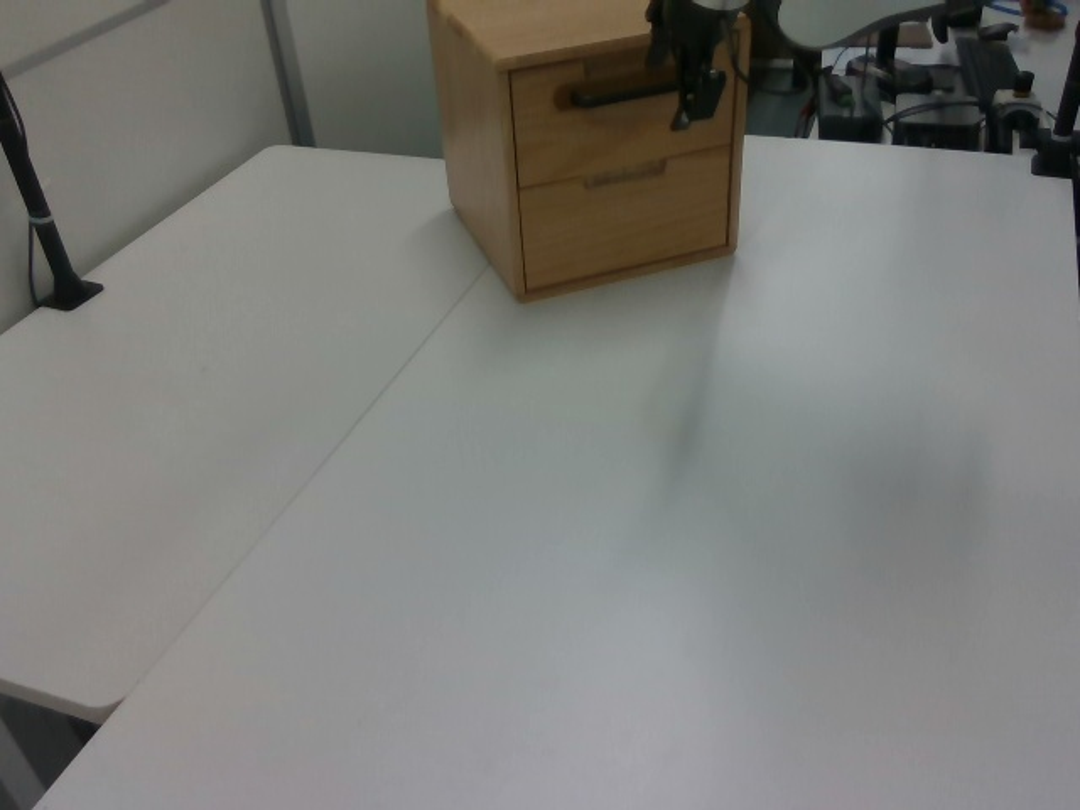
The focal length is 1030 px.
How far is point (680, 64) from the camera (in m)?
1.095
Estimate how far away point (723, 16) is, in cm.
103.2
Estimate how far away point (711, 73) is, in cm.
106.7
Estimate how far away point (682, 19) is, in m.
1.039
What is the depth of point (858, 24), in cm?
87.9
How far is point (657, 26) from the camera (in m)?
1.153
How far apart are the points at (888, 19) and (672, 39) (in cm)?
29.2
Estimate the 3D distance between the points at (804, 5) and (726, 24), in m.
0.177
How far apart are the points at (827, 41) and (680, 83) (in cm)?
23.2
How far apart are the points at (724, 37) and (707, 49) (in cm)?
2.1
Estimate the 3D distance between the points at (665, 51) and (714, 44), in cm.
12.6
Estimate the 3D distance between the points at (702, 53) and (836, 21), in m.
0.213
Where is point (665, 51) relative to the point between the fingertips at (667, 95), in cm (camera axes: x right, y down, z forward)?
-0.2, -5.0, -0.2
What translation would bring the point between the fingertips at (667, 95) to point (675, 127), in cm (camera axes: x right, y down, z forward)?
0.7, 4.3, -2.4
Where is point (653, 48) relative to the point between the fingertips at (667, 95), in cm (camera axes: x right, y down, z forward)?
-1.7, -4.9, -1.4
